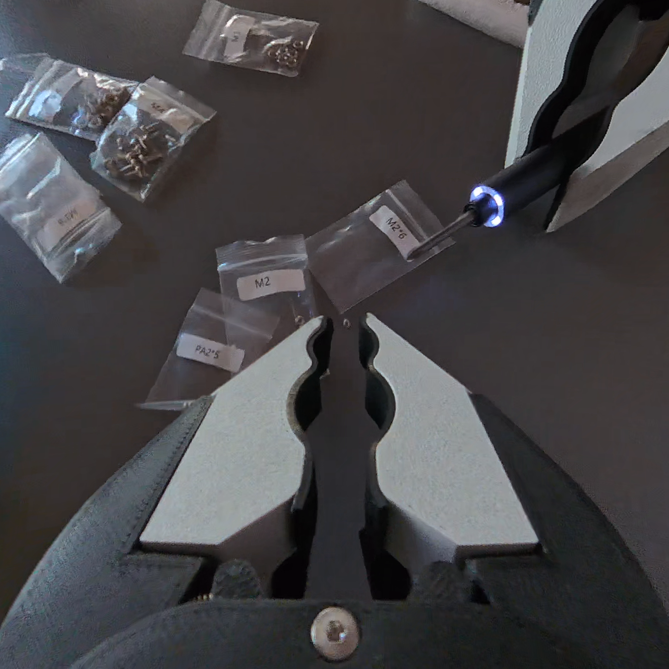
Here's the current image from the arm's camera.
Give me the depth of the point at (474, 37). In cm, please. 22.0cm
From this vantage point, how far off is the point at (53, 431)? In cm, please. 17.0cm
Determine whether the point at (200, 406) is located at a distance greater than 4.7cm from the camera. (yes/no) Yes
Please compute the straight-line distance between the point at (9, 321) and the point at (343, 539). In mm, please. 178mm
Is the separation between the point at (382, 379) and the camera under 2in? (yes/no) No
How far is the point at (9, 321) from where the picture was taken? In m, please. 0.188m
